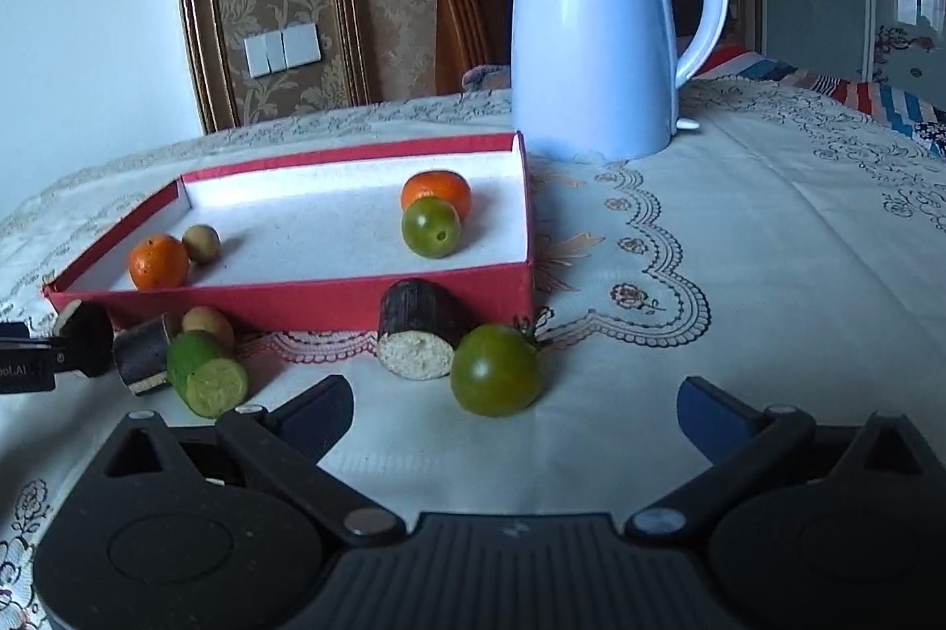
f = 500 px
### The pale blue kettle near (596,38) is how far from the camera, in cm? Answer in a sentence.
The camera is separated from the pale blue kettle near (596,38) by 36.8 cm.

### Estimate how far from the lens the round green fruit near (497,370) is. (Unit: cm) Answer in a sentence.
The camera sees the round green fruit near (497,370) at a depth of 16.6 cm.

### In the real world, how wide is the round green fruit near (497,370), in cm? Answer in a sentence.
The round green fruit near (497,370) measures 3.2 cm across.

